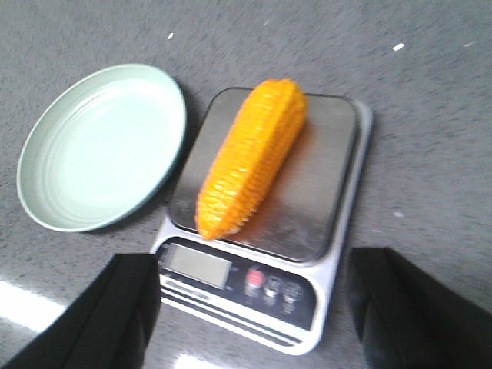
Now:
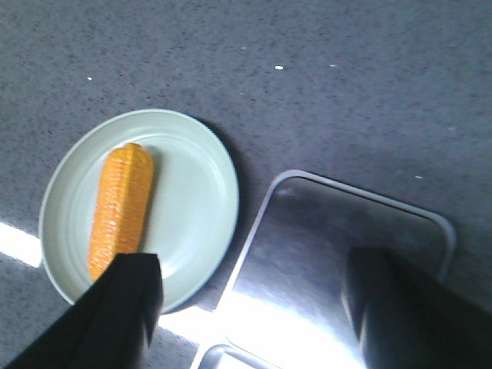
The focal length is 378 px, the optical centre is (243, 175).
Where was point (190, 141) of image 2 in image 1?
[152, 86]
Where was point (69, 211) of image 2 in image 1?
[49, 157]
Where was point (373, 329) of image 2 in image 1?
on the gripper
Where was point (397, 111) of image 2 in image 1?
[326, 41]
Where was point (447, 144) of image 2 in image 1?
[368, 58]
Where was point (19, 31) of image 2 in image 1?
[26, 37]
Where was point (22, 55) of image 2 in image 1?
[26, 54]
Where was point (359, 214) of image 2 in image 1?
hidden
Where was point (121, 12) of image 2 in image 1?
[107, 11]
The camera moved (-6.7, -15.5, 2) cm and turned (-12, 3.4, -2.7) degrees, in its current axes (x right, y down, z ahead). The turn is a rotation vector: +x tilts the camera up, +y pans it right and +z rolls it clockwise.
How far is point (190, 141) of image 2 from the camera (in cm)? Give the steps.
Match in image 1: (152, 86)
Lens distortion: small
Without the rotation = (152, 86) rotated by (12, -3.4, 2.7) degrees = (126, -11)
Disparity in y = -11 − 141 = -152 px
Pixels from centre = -11 − 175 = -186 px
Depth = (focal length × move down − pixels from centre × move ahead) ÷ disparity = (378 × (-15.5) − (-186) × 2) ÷ (-152) = (-5859 − (-372)) ÷ (-152) = -5487 ÷ (-152) = 36.1 cm
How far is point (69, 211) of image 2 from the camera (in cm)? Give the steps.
Match in image 1: (49, 157)
Lens distortion: small
Without the rotation = (49, 157) rotated by (12, -3.4, 2.7) degrees = (15, 63)
Disparity in y = 63 − 211 = -148 px
Pixels from centre = 63 − 175 = -112 px
Depth = (focal length × move down − pixels from centre × move ahead) ÷ disparity = (378 × (-15.5) − (-112) × 2) ÷ (-148) = (-5859 − (-224)) ÷ (-148) = -5635 ÷ (-148) = 38.1 cm
